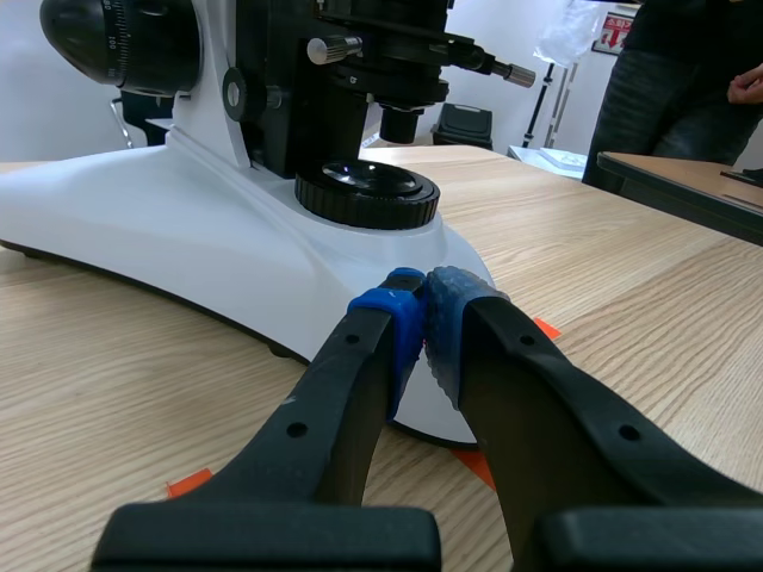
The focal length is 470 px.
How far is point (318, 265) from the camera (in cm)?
18.1
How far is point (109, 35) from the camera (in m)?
0.205
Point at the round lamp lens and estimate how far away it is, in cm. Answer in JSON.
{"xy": [368, 187], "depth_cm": 19.1}
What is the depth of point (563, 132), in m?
2.513
